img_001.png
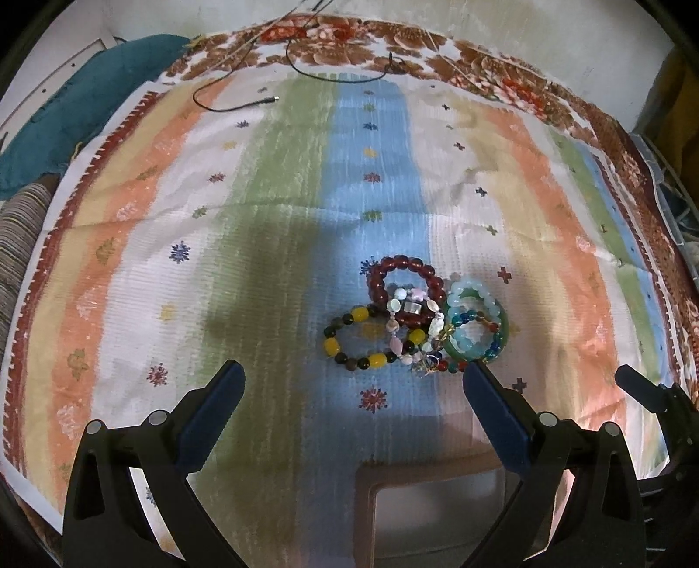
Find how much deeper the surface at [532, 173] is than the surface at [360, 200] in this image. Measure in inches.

around 3.0 in

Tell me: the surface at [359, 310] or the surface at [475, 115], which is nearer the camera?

the surface at [359, 310]

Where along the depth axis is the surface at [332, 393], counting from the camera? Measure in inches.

around 7.7 in

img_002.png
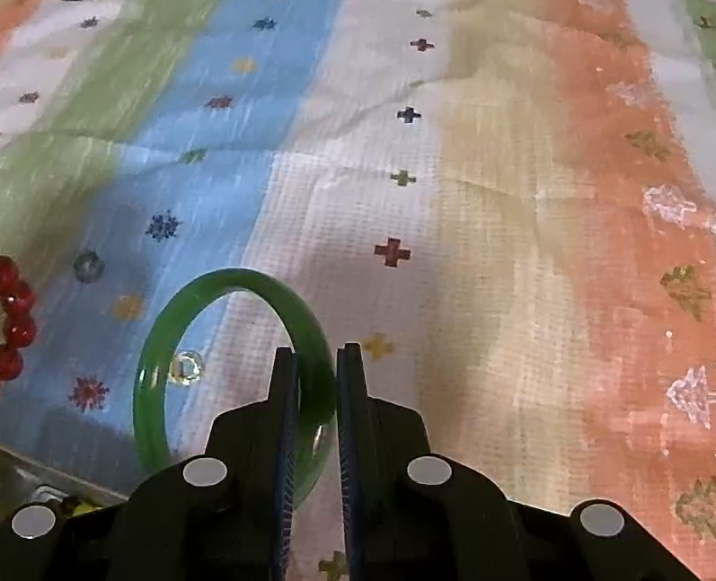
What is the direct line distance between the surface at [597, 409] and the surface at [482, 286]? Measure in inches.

around 3.7 in

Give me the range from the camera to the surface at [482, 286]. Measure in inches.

around 11.9 in

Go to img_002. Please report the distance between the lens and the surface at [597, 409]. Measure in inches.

around 10.5 in

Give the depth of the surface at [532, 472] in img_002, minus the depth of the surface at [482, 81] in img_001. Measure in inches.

-9.0 in

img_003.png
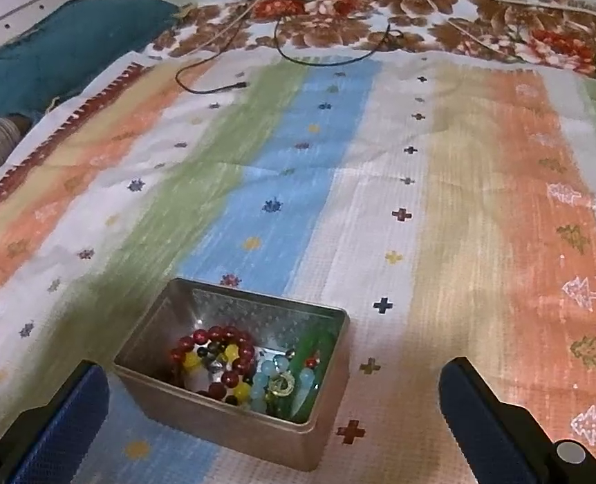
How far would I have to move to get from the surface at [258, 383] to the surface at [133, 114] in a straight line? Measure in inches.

around 23.3 in

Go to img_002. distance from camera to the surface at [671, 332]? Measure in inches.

around 11.4 in

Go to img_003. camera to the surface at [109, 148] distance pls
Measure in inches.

around 24.9 in

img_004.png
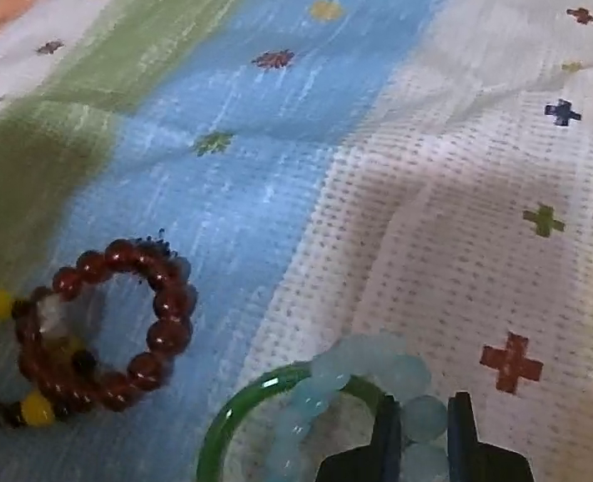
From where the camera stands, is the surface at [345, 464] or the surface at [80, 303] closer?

the surface at [345, 464]

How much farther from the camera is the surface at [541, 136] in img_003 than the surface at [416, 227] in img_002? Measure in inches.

7.5 in

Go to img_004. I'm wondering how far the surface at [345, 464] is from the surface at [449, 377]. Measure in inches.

around 3.0 in

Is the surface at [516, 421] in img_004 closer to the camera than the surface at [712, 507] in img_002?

yes

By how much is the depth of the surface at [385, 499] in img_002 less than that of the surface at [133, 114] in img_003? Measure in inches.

24.9 in

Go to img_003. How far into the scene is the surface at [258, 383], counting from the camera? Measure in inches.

around 12.0 in

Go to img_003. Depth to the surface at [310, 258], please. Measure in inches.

around 15.9 in

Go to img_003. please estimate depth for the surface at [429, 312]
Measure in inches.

around 13.3 in

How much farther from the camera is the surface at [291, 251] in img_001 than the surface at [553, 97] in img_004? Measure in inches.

1.6 in

